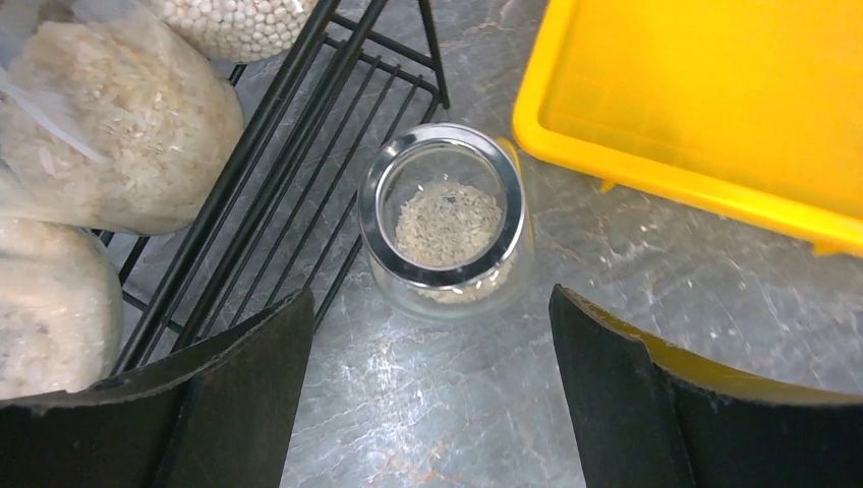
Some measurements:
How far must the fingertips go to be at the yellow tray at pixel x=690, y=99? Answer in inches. 9.0 in, roughly.
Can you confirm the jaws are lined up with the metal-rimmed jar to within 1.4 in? no
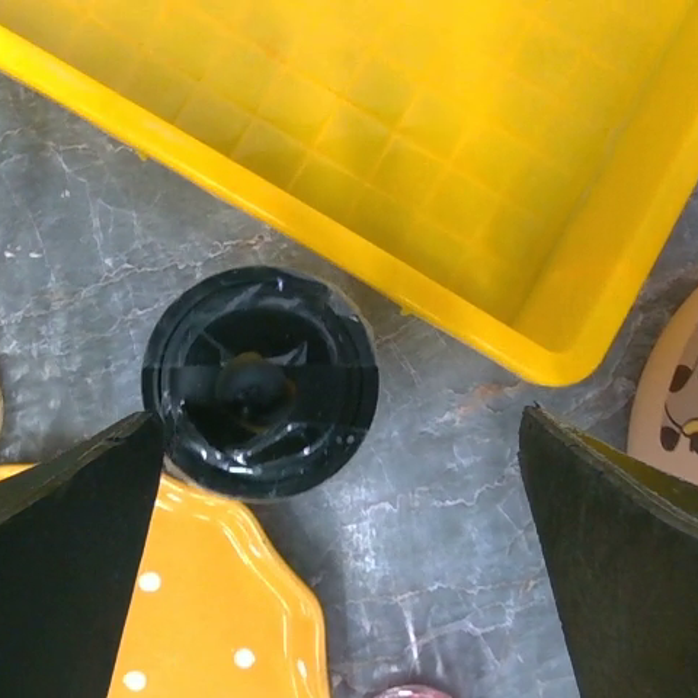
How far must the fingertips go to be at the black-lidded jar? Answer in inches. 1.0 in, roughly.
